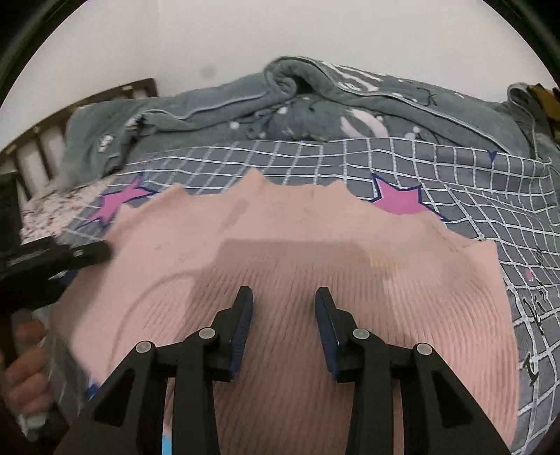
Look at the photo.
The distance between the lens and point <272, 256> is 15.9 centimetres.
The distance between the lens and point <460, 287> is 11.1 centimetres.
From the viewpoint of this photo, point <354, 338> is 7.3 centimetres away.
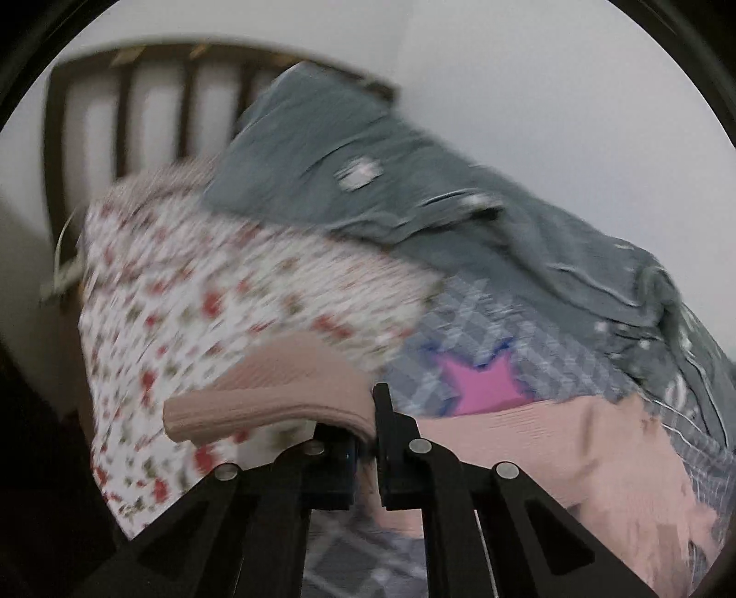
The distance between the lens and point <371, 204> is 41.3 centimetres.
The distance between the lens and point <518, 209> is 41.2 centimetres.
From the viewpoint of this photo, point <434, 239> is 41.5 centimetres away.
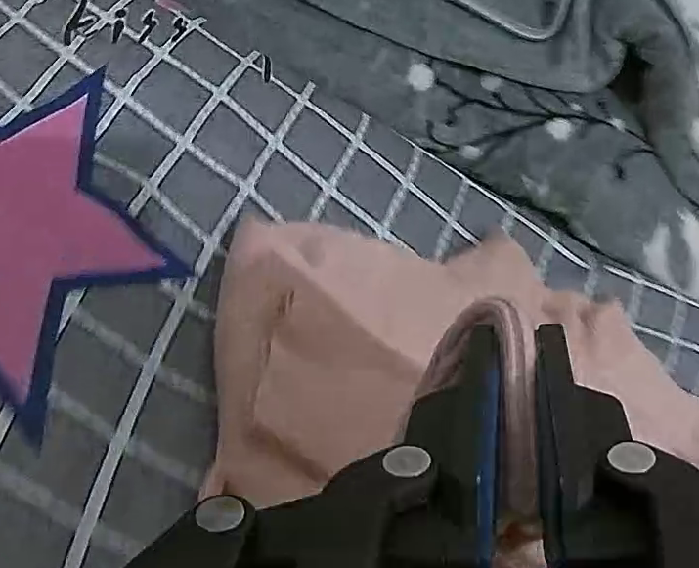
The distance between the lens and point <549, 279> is 42.4 centimetres.
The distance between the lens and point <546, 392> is 9.9 centimetres.
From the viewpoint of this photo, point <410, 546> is 7.2 centimetres away.
